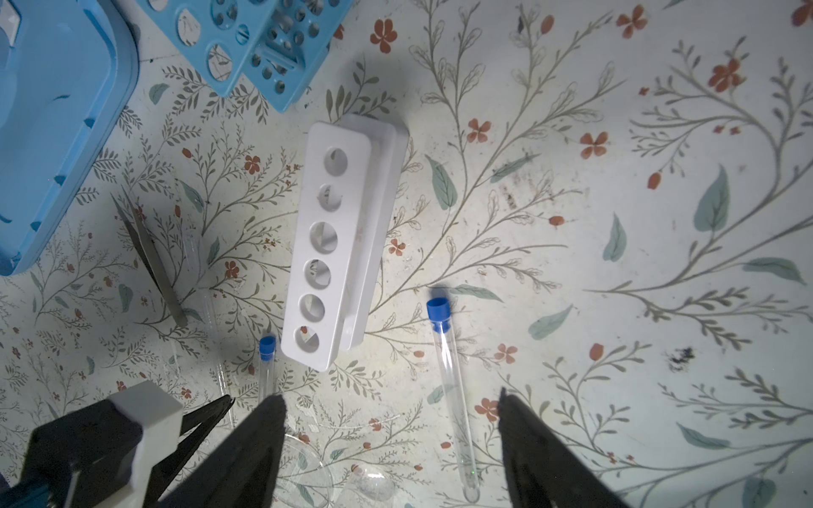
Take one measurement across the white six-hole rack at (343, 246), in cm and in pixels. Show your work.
Physical size ≈ 5.9 cm
Edges: (295, 233), (381, 252)
Size in pixels = √((381 - 295)² + (252 - 233)²) = 88 px
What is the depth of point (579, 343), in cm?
18.4
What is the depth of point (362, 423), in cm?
25.0
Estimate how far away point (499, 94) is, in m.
0.164
